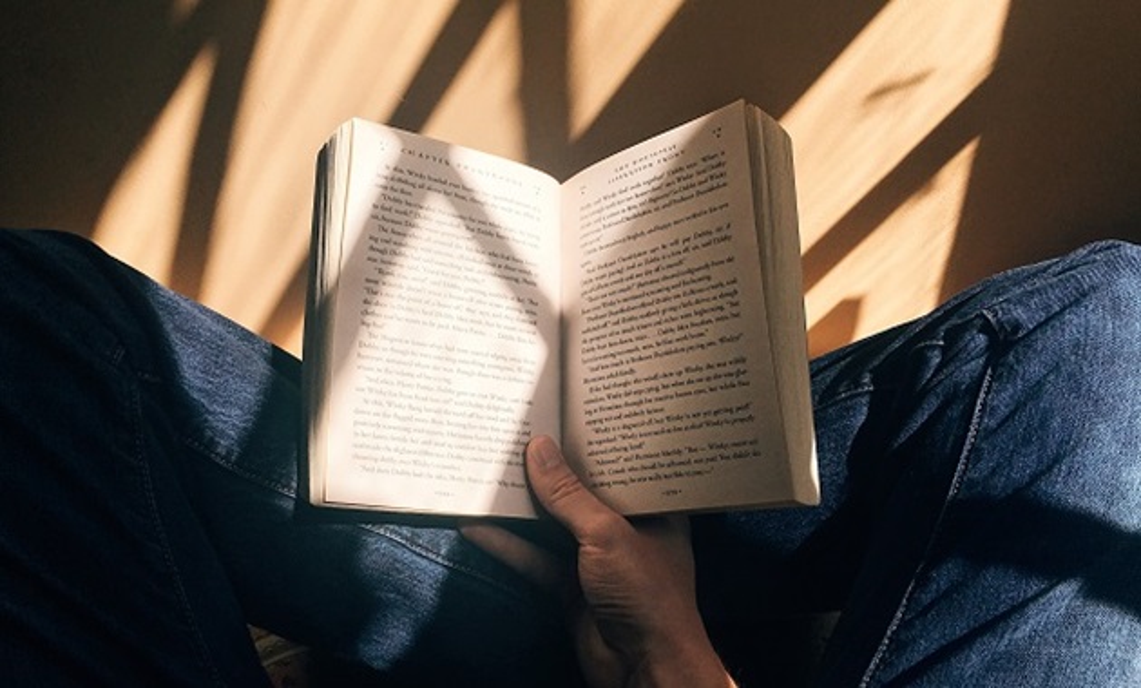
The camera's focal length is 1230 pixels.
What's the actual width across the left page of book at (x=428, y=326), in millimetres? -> 122 millimetres.
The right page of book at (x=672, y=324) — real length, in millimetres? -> 184 millimetres.
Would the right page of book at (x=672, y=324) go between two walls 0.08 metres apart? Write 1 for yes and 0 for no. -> 0
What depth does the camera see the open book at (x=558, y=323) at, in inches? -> 25.1 inches.
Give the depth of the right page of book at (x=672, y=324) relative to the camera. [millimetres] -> 595 millimetres.
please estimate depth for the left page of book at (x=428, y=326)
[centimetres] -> 60.7 centimetres.
